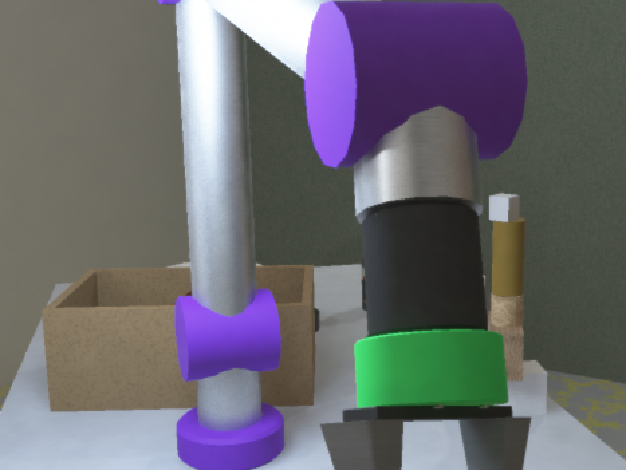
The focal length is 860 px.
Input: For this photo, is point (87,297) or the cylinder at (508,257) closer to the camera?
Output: cylinder at (508,257)
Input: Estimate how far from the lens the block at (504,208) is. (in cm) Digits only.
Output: 90.5
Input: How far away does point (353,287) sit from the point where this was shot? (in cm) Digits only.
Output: 151.5
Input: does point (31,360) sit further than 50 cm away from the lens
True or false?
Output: True.
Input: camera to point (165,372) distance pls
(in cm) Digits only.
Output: 98.6
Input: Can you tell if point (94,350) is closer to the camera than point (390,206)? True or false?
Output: False.
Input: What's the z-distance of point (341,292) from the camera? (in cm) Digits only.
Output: 148.1
